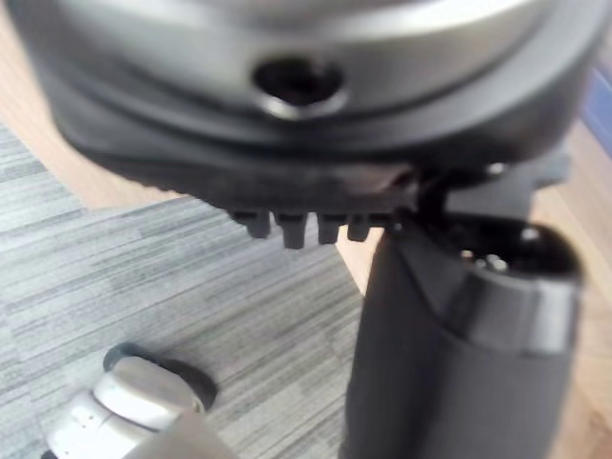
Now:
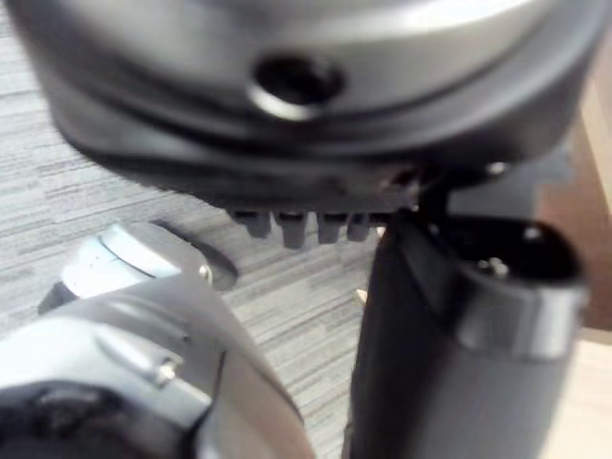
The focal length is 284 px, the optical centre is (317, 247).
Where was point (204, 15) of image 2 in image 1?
moved
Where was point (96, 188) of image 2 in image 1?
[63, 318]
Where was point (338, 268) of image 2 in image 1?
[333, 362]
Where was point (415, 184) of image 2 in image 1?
on the gripper
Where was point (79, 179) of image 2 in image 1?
[47, 311]
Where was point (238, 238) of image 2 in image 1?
[215, 346]
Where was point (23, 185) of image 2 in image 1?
out of view
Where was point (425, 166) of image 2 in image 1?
on the gripper
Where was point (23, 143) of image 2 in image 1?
out of view
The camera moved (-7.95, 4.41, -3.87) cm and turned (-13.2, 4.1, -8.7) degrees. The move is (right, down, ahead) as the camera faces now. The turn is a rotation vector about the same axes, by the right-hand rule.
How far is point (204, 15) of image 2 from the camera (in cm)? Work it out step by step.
In image 1: it moved, so can't triangulate
Estimated depth ≈ 3.9 cm
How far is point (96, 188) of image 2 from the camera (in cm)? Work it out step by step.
In image 1: (63, 318)
Lens distortion: small
With the camera's turn undone = (63, 318) rotated by (13.2, -4.1, 8.7) degrees = (25, 211)
Disparity in x = 25 - 96 = -71 px
Pixels from centre = 25 - 317 = -292 px
Depth = (focal length * move right - pixels from centre * move ahead) / disparity = (284 * (-7.95) - (-292) * (-3.87)) / (-71) = (-2257.8 - 1130.04) / (-71) = -3387.84 / (-71) = 47.7 cm
